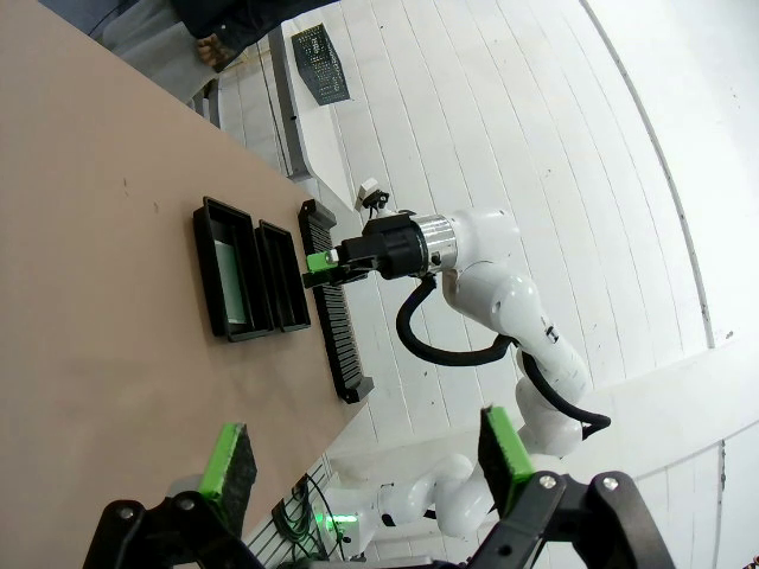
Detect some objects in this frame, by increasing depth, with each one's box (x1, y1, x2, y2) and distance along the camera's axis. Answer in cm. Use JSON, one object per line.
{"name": "black plastic tray", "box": [193, 197, 274, 341], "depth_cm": 58.5}
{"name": "black plastic tray", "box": [256, 220, 311, 332], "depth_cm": 75.3}
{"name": "black slotted rack", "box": [299, 199, 374, 403], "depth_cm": 101.9}
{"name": "black perforated basket", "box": [292, 24, 350, 106], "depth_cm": 138.1}

